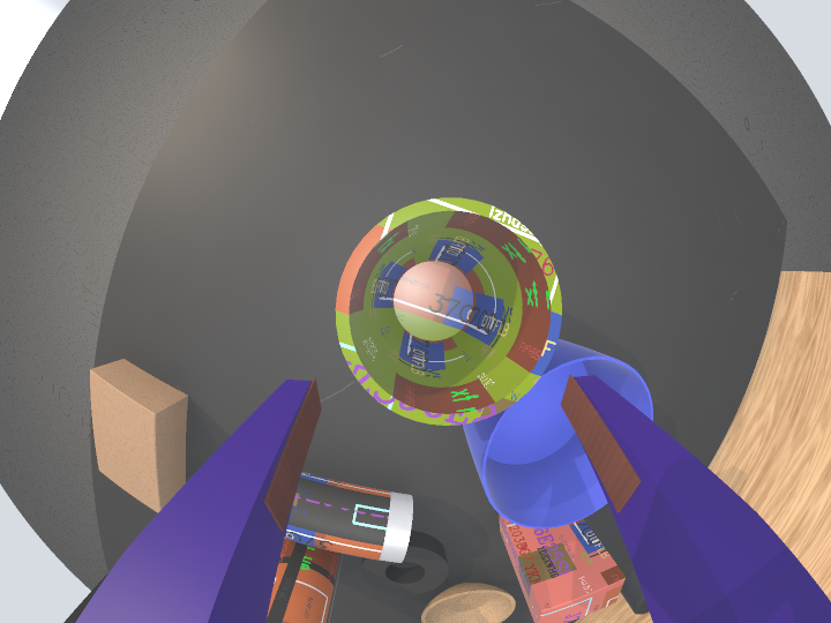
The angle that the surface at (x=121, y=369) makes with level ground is 90°.
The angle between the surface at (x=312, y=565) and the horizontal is 90°.
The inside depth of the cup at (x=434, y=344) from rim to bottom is 8.2 cm.
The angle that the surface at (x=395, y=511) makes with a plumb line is 22°.
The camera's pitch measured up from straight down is 6°.
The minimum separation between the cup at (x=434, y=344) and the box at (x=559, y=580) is 12.7 cm.
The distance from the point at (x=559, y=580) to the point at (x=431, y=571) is 11.3 cm.
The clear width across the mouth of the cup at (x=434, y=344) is 7.4 cm.
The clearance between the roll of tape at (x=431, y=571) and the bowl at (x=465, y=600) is 1.1 cm.
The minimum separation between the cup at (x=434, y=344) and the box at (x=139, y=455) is 15.9 cm.
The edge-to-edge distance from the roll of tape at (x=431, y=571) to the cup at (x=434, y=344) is 14.6 cm.
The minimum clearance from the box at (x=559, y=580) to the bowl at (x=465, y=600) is 5.1 cm.
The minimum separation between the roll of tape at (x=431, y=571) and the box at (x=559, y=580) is 4.8 cm.
